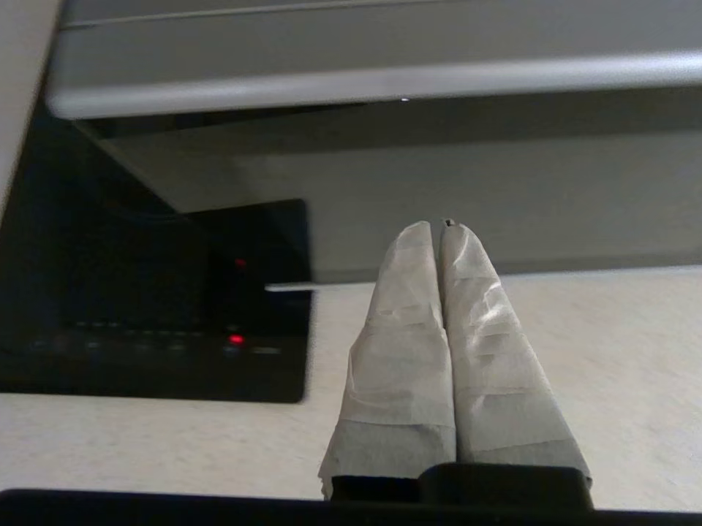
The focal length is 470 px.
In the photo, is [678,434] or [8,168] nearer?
[678,434]

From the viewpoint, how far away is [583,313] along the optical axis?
353 mm

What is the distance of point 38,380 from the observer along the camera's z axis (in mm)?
406

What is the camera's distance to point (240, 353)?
383 millimetres

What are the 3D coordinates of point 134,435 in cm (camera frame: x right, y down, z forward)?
(-17.0, 13.6, 38.2)

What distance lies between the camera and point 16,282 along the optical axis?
0.431m

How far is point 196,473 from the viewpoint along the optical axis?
0.367 m

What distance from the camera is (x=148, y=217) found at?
42.4cm

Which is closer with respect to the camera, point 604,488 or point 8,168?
point 604,488

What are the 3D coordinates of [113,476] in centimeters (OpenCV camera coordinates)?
(-18.3, 16.6, 37.7)

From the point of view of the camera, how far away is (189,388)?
38.3 centimetres

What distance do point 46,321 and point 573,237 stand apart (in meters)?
0.422

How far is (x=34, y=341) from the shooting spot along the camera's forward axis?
41.5 cm

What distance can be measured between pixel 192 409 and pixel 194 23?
0.314 m

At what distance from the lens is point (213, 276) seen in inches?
15.78

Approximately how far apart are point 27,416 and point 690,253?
52.7 centimetres

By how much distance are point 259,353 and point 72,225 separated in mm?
210

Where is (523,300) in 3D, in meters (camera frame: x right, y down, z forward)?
(0.137, 0.030, 0.364)

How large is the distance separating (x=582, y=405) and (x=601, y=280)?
9.9 centimetres

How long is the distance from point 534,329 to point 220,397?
0.251 metres
